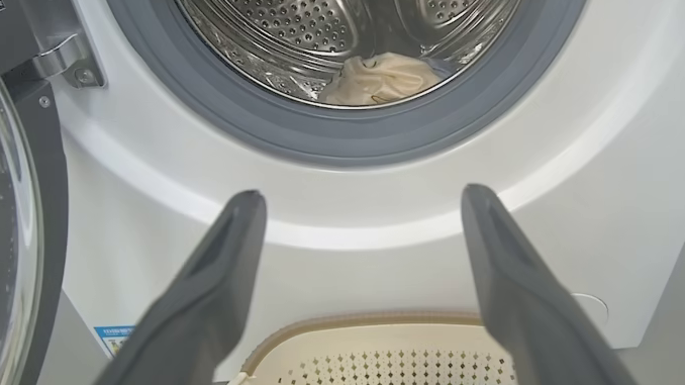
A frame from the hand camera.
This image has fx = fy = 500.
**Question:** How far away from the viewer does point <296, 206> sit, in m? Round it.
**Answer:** 0.44 metres

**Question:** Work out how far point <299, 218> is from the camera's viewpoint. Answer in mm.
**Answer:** 446 millimetres

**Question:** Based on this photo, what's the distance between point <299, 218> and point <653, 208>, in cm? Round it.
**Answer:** 31 centimetres

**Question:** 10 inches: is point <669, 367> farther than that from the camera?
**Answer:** yes

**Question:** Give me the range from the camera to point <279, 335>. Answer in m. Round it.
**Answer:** 0.49 metres

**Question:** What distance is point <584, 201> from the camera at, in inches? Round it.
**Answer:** 16 inches

